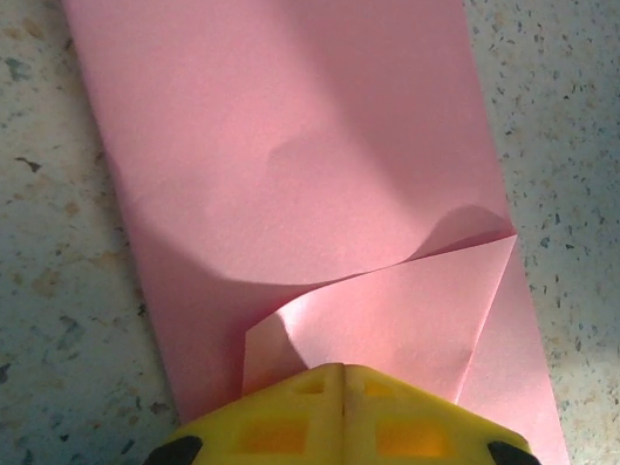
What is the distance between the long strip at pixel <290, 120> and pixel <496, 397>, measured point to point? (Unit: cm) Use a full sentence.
The direct distance between the long strip at pixel <290, 120> and pixel <496, 397> works out to 8.9 cm.

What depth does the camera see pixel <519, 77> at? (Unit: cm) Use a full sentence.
Pixel <519, 77> appears at a camera distance of 13.1 cm.

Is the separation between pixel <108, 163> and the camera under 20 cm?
Yes.

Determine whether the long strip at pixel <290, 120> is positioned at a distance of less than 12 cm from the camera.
Yes.

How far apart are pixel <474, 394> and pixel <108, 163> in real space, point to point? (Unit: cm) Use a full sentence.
The Euclidean distance from pixel <474, 394> to pixel <108, 163> measures 10.0 cm.

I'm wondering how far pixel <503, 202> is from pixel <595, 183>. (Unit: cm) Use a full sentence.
As the crow flies, pixel <595, 183> to pixel <503, 202> is 4.8 cm.

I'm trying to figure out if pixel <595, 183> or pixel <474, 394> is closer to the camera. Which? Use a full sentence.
When pixel <595, 183> and pixel <474, 394> are compared by distance to the camera, the closer is pixel <474, 394>.

